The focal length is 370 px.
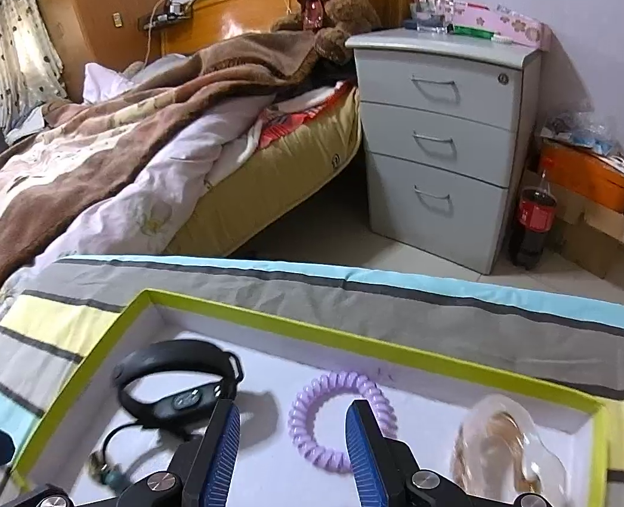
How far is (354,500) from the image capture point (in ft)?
0.45

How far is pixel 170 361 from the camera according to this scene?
151mm

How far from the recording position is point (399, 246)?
1.04 metres

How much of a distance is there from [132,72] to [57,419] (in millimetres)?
2014

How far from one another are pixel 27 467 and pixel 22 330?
0.18 m

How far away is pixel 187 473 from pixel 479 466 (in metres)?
0.11

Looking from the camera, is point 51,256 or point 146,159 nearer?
point 51,256

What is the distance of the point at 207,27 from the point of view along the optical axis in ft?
5.01

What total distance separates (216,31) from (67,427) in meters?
1.83

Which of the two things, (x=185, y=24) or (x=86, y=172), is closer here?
(x=86, y=172)

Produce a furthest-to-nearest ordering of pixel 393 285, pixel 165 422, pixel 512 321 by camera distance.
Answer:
pixel 393 285 > pixel 512 321 > pixel 165 422

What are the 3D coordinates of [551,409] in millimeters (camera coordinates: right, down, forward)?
(121, 70, 141)

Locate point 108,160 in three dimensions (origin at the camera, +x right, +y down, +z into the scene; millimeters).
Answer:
(-462, -236, 744)

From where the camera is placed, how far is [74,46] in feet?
5.15

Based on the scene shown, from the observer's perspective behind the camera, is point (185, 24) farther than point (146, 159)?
Yes

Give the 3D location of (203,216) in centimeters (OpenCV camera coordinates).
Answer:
(-20.3, -7.3, 67.0)

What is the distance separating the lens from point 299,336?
188 millimetres

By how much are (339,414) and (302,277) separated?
105 millimetres

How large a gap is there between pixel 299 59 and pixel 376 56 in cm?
24.9

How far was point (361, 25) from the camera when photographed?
0.87 metres

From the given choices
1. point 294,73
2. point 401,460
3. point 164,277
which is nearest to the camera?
point 401,460

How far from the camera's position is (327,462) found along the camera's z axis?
0.495ft

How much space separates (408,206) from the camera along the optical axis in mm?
963
